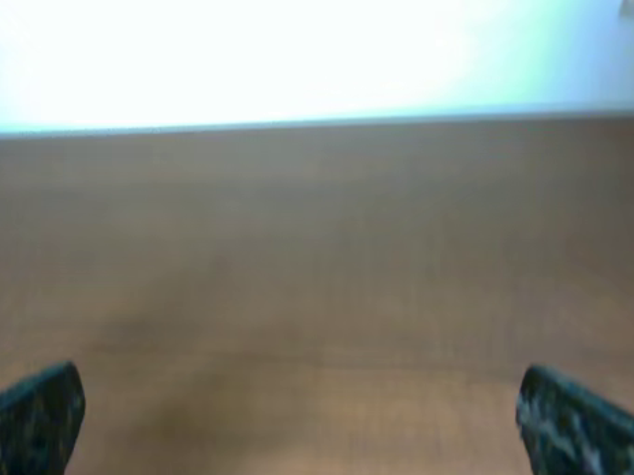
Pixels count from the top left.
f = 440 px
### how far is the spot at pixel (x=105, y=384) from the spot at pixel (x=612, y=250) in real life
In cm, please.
Approximately 47.4 cm.

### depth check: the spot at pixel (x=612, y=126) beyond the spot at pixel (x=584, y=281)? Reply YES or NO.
YES.

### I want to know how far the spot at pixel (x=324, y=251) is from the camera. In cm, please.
Approximately 45.4 cm.

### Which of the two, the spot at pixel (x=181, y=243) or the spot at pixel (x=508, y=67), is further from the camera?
The spot at pixel (x=508, y=67).

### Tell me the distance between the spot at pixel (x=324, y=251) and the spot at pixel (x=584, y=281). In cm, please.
Approximately 23.9 cm.

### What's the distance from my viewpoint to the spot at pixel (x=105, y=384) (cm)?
Approximately 35.6 cm.

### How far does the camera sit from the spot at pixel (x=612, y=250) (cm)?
Approximately 43.1 cm.

